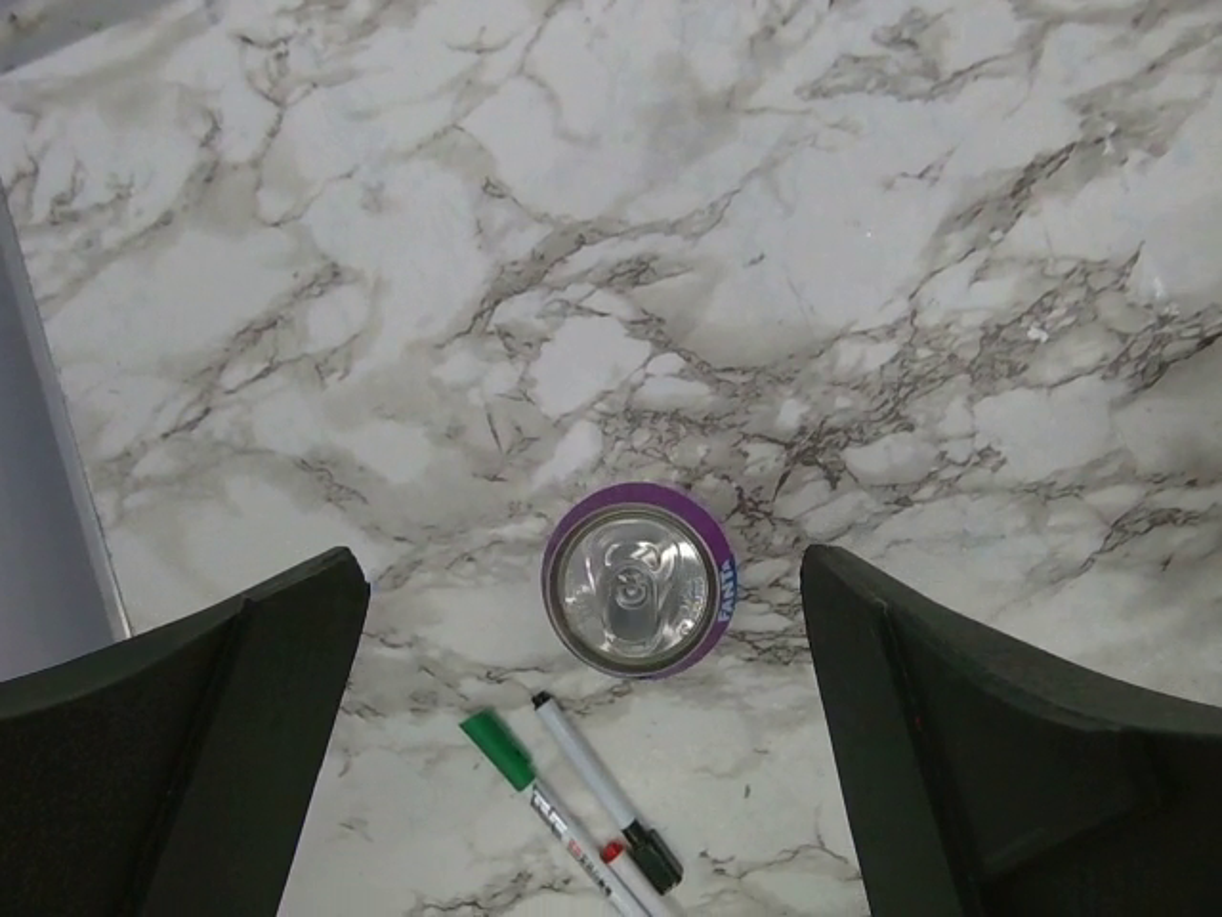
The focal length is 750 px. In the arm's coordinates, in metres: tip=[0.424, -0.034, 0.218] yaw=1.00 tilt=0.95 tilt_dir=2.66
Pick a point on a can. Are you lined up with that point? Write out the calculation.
Can: pixel (638, 562)
Going straight down, the gripper lands at: (627, 545)
Offset right in the picture ≈ 0.004 m
Offset up in the picture ≈ -0.006 m
Picture right, in the arm's axes = (cos(yaw), sin(yaw)) = (cos(1.00), sin(1.00)) = (0.540, 0.841)
Picture up, in the arm's axes = (-sin(yaw), cos(yaw)) = (-0.841, 0.540)
Move = offset right × picture right + offset up × picture up = 0.004 × (0.540, 0.841) + (-0.006) × (-0.841, 0.540) = (0.007, 0.000) m
New position = tip + move = (0.424, -0.034) + (0.007, 0.000) = (0.431, -0.034) m
Length of the move = √(0.007² + 0.000²) = 0.007 m
Lined up (within 0.02 m)? 0.007 < 0.02, so yes
